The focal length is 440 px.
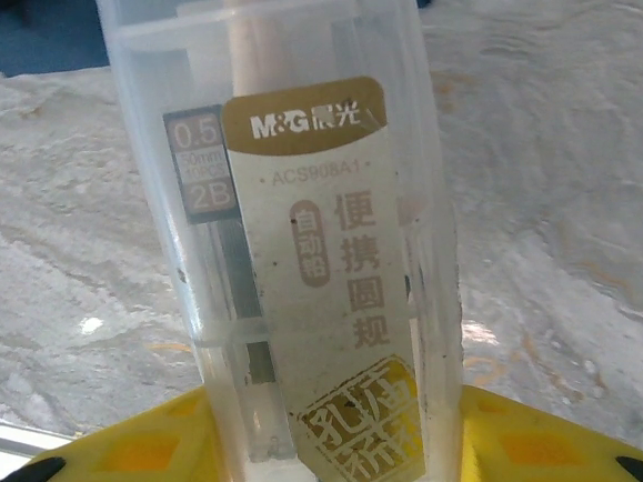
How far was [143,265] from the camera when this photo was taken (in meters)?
0.203

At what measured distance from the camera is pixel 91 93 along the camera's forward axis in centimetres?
19.1

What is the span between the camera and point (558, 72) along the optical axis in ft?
0.489

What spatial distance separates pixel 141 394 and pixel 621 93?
9.62 inches

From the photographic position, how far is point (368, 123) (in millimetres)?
66

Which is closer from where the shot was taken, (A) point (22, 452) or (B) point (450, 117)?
(B) point (450, 117)

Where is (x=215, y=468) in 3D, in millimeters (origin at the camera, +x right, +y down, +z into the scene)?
(-19, 42, 80)

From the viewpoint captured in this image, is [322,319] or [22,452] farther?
[22,452]

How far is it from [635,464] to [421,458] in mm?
33

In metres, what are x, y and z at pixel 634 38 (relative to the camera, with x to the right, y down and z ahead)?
(0.105, -0.068, 0.142)

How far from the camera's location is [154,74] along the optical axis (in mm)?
69

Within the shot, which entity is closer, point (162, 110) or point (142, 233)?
point (162, 110)

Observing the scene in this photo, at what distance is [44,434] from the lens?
239 mm

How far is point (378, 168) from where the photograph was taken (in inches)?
2.66

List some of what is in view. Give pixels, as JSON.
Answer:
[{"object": "clear plastic stationery case", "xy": [300, 236]}]

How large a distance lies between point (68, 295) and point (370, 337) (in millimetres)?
197

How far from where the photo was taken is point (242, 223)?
0.228 ft

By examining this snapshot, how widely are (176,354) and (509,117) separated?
17.9cm
